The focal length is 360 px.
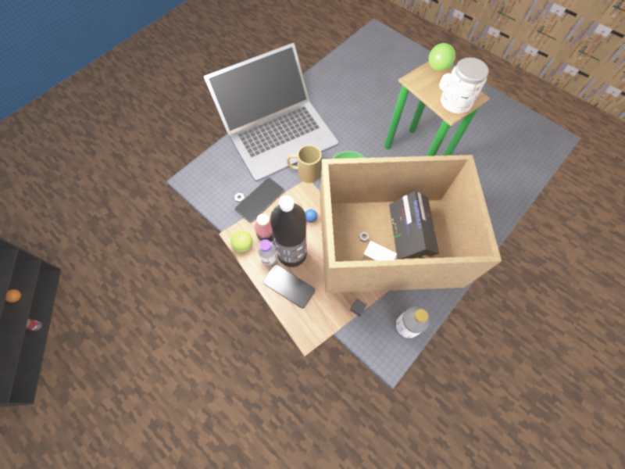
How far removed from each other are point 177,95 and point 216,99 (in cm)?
155.4

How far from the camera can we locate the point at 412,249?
3.267ft

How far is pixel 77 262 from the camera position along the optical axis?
2002 mm

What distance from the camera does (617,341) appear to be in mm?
1853

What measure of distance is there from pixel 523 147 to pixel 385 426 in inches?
52.33

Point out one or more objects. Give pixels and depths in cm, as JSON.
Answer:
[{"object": "phone", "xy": [289, 286], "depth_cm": 102.8}, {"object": "ball", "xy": [441, 57], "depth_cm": 95.1}, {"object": "bottle", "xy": [267, 252], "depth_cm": 99.1}]

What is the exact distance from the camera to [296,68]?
1.243 metres

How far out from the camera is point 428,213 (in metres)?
1.039

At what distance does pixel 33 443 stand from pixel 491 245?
6.825 feet

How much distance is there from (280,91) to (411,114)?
47.6cm

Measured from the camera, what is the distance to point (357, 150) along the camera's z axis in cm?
123.9

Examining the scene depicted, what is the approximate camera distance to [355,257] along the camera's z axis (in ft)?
3.517

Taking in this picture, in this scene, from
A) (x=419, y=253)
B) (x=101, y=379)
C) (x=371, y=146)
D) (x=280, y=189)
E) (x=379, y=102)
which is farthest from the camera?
(x=101, y=379)

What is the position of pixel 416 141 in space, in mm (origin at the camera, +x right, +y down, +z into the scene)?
(360, -324, 1258)

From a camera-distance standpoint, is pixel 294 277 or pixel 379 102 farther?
pixel 379 102

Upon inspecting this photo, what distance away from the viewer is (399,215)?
3.475 ft

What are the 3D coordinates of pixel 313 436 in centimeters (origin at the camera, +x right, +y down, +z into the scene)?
(0.5, 92.9, 166.6)
